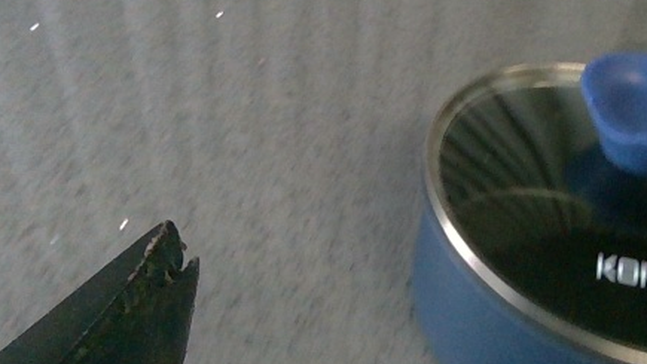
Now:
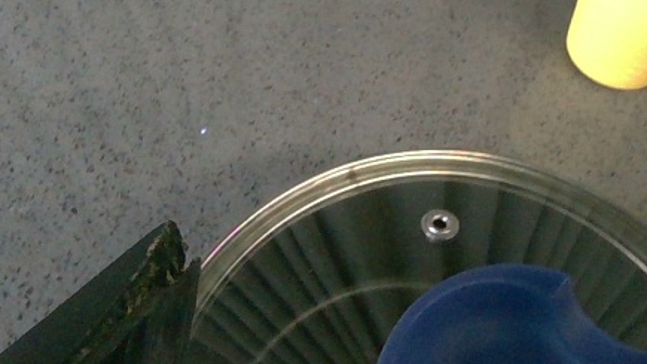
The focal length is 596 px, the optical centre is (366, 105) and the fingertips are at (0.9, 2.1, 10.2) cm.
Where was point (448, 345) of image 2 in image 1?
[616, 82]
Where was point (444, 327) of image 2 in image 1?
[606, 74]
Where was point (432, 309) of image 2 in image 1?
[597, 65]
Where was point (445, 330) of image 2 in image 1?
[607, 75]
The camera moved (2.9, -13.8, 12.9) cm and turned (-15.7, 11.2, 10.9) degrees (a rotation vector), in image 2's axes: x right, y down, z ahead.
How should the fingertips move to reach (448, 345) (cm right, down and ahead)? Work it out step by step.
In image 1: (616, 82)
Lens distortion: small
With the camera's turn undone = (616, 82) rotated by (15.7, -11.2, -10.9) degrees = (474, -118)
Disparity in y = -118 - 345 = -463 px
Pixels from centre = -118 - 105 = -223 px
Depth = (focal length × move down - pixels from centre × move ahead) / disparity = (596 × (-13.8) - (-223) × 12.9) / (-463) = (-8224.8 - (-2876.7)) / (-463) = -5348.1 / (-463) = 11.6 cm
Right of the camera = (x - centre x) × depth / focal length = (448 - 366) × 11.6 / 596 = 1.6 cm
Down from the camera = (y - centre y) × depth / focal length = (345 - 105) × 11.6 / 596 = 4.7 cm
Offset = (right, down, depth) - fingertips = (1.6, 4.7, 11.6) - (0.9, 2.1, 10.2) = (0.7, 2.6, 1.4) cm
Between the fingers? no
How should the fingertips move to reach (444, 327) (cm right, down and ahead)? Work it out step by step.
In image 1: (606, 74)
Lens distortion: small
With the camera's turn undone = (606, 74) rotated by (15.7, -11.2, -10.9) degrees = (464, -125)
Disparity in y = -125 - 327 = -452 px
Pixels from centre = -125 - 105 = -230 px
Depth = (focal length × move down - pixels from centre × move ahead) / disparity = (596 × (-13.8) - (-230) × 12.9) / (-452) = (-8224.8 - (-2967)) / (-452) = -5257.8 / (-452) = 11.6 cm
Right of the camera = (x - centre x) × depth / focal length = (444 - 366) × 11.6 / 596 = 1.5 cm
Down from the camera = (y - centre y) × depth / focal length = (327 - 105) × 11.6 / 596 = 4.3 cm
Offset = (right, down, depth) - fingertips = (1.5, 4.3, 11.6) - (0.9, 2.1, 10.2) = (0.6, 2.2, 1.4) cm
Between the fingers? no
